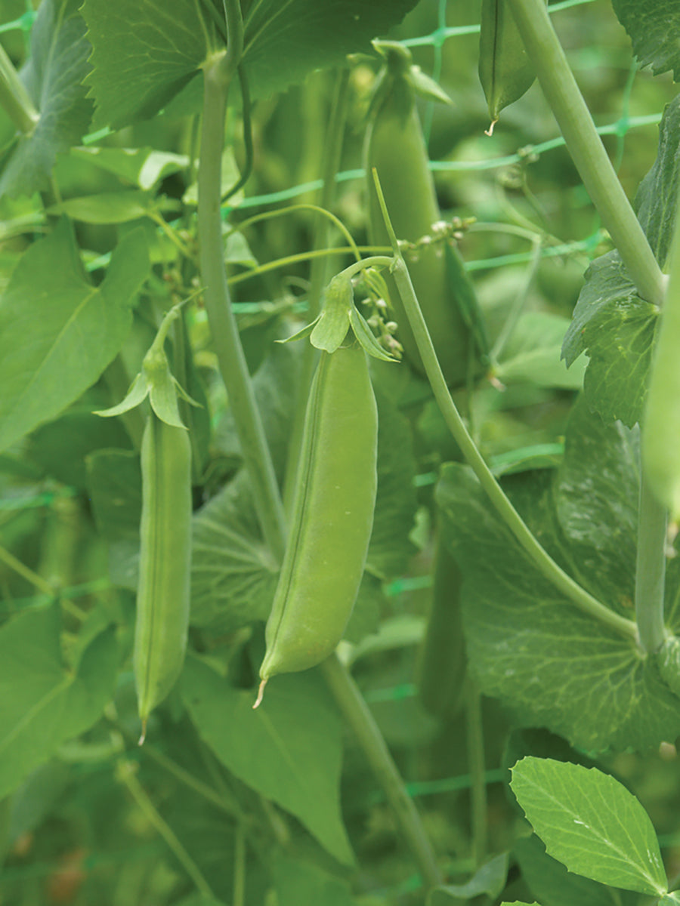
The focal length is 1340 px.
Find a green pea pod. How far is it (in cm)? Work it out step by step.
Position in the image: (327, 516)
Endpoints: (254, 706), (354, 341)
Apparent size = sqrt((354 - 254)**2 + (706 - 341)**2) = 378 px
True size ~ 7.1 cm
Depth = focal length * true size / apparent size = 1340 * 7.1 / 378 = 25.2 cm
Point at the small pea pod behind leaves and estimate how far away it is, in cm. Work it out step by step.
Position in the image: (416, 220)
Endpoints: (381, 46), (454, 383)
Apparent size = sqrt((454 - 381)**2 + (383 - 46)**2) = 345 px
True size ~ 8.5 cm
Depth = focal length * true size / apparent size = 1340 * 8.5 / 345 = 33.0 cm
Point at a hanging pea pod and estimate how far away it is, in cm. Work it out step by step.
Position in the image: (159, 531)
Endpoints: (141, 741), (177, 306)
Apparent size = sqrt((177 - 141)**2 + (741 - 306)**2) = 436 px
True size ~ 9.0 cm
Depth = focal length * true size / apparent size = 1340 * 9.0 / 436 = 27.7 cm
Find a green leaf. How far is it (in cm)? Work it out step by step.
Position in the image: (276, 744)
Endpoints: (191, 657), (353, 860)
Apparent size = sqrt((353 - 191)**2 + (860 - 657)**2) = 260 px
True size ~ 6.4 cm
Depth = focal length * true size / apparent size = 1340 * 6.4 / 260 = 33.0 cm
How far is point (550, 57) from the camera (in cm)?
24.1
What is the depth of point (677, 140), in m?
0.260
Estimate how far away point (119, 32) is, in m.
0.266
